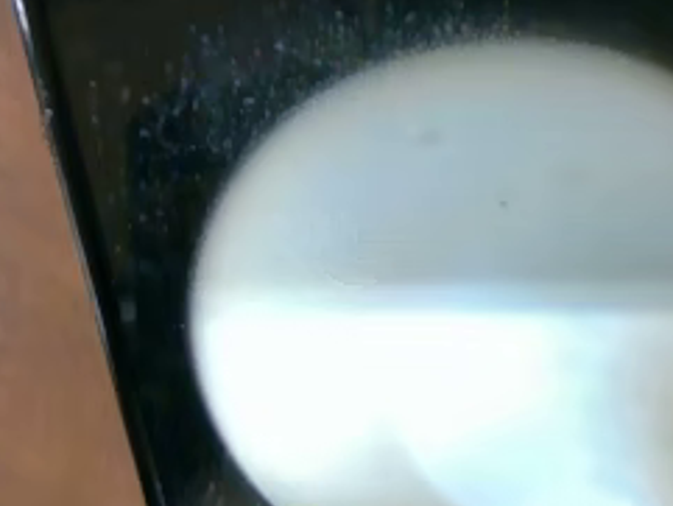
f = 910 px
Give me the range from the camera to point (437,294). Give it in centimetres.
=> 7.5 cm
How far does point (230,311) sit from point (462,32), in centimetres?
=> 3.1 cm
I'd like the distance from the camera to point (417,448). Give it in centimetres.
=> 8.1 cm
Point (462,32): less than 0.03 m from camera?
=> No
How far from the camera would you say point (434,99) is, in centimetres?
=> 6.9 cm
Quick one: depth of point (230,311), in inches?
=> 3.2 in
